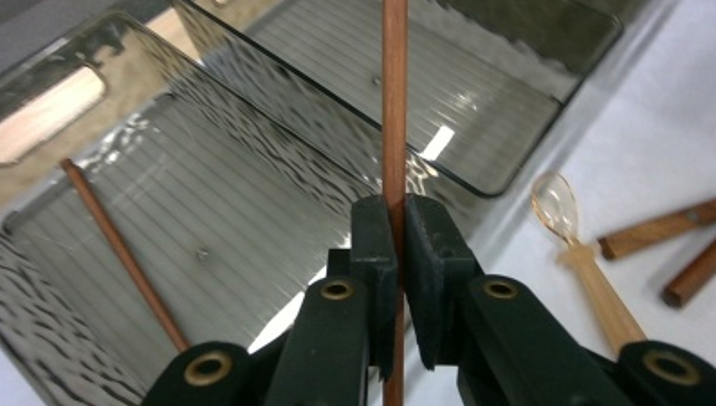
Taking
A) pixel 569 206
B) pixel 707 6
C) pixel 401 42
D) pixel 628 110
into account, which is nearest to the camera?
pixel 401 42

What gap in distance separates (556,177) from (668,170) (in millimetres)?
81

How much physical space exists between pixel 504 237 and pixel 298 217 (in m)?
0.137

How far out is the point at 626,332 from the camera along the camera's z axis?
0.717 feet

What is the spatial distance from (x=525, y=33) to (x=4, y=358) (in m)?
0.392

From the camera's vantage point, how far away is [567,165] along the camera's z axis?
27.8 cm

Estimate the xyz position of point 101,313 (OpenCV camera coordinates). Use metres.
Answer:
(-0.158, 0.068, 0.241)

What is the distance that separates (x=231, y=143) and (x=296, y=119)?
54 millimetres

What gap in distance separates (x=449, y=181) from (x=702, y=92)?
0.858 ft

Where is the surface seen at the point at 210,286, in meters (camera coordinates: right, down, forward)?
(-0.092, 0.052, 0.245)

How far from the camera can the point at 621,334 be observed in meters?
0.219

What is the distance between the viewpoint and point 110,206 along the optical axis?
0.271 m

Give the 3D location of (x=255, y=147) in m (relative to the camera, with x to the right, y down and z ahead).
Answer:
(-0.070, -0.038, 0.267)

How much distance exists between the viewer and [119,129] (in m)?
0.299

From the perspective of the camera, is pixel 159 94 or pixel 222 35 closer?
pixel 222 35

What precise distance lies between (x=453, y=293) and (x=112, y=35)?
286 mm

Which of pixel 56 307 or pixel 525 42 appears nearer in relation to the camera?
pixel 56 307

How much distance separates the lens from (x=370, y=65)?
1.048 ft

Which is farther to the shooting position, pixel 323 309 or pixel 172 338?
pixel 172 338

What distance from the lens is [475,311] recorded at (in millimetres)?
66

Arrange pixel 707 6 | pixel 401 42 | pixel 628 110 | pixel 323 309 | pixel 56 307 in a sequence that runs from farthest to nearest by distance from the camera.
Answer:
pixel 707 6 > pixel 628 110 > pixel 56 307 > pixel 401 42 > pixel 323 309

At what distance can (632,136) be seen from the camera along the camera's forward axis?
287mm

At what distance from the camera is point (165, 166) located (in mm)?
283
